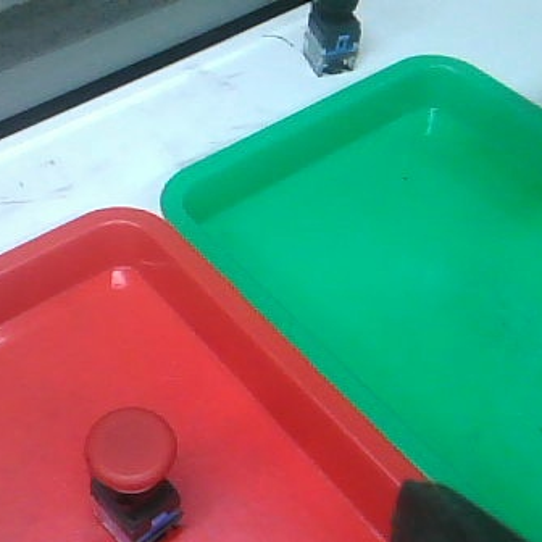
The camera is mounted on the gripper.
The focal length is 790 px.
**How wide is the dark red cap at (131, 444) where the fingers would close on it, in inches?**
The dark red cap at (131, 444): about 1.4 inches.

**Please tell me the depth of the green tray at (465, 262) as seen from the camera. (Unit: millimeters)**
482 millimeters from the camera.

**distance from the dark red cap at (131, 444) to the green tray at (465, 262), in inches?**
roughly 10.6 inches

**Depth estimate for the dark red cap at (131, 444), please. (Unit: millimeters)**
It's about 320 millimeters away.

